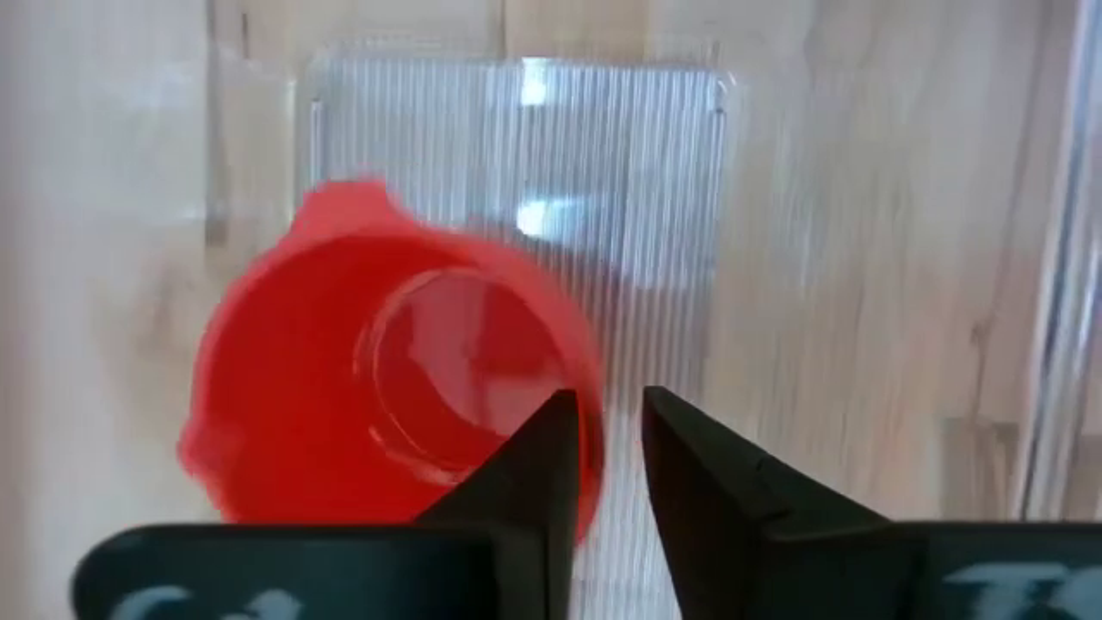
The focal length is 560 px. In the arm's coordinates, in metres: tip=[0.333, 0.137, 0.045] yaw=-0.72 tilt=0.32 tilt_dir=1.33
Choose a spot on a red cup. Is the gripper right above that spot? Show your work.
Red cup: at (388, 405)
Spot straight below the gripper: (619, 370)
Offset right in the image ~ -0.061 m
Offset up in the image ~ -0.007 m
Image right, in the arm's axes = (cos(yaw), sin(yaw)) = (cos(-0.72), sin(-0.72)) = (0.752, -0.659)
Image up, in the arm's axes = (-sin(yaw), cos(yaw)) = (0.659, 0.752)
Move = offset right * image right + offset up * image up = -0.061 * (0.752, -0.659) + (-0.007) * (0.659, 0.752) = (-0.050, 0.035) m
New position = tip + move = (0.333, 0.137) + (-0.050, 0.035) = (0.283, 0.172) m
Length of the move = sqrt((-0.050)**2 + 0.035**2) = 0.061 m
Lined up (within 0.02 m)? 0.061 >= 0.02, so no
